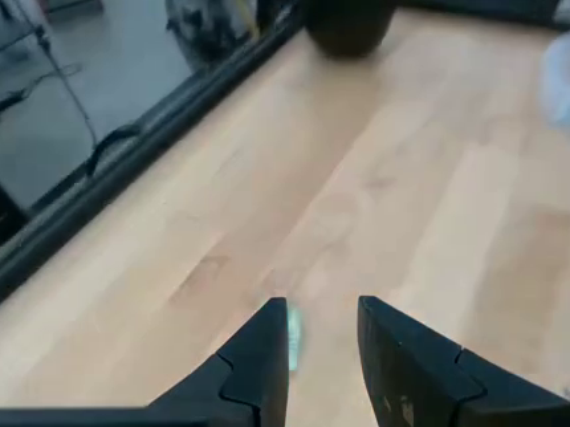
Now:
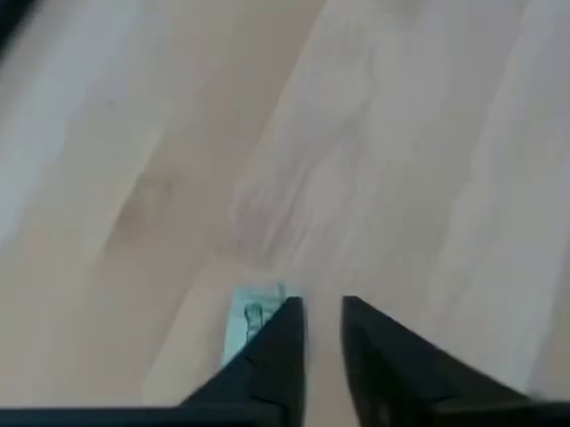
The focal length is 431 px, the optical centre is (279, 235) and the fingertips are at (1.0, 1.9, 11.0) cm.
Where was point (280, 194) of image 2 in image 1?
[288, 276]
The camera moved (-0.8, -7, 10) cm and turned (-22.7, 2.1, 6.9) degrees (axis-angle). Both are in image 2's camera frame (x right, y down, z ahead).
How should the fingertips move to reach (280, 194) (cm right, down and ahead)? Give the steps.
Same point in image 1: (288, 276)
Lens distortion: small
With the camera's turn undone = (288, 276) rotated by (22.7, -2.1, -6.9) degrees = (266, 101)
Shift in y = 101 - 194 = -93 px
Pixels from centre = 101 - 235 = -134 px
Depth = (focal length * move down - pixels from centre * move ahead) / shift = (431 * (-7) - (-134) * 10) / (-93) = (-3017 - (-1340)) / (-93) = -1677 / (-93) = 18.0 cm
Right of the camera = (x - centre x) * depth / focal length = (280 - 279) * 18.0 / 431 = 0.0 cm
Down from the camera = (y - centre y) * depth / focal length = (194 - 235) * 18.0 / 431 = -1.7 cm
Offset = (right, down, depth) - fingertips = (0.0, -1.7, 18.0) - (1.0, 1.9, 11.0) = (-1.0, -3.6, 7.0) cm
If I closed now, would that point be between the fingertips? no
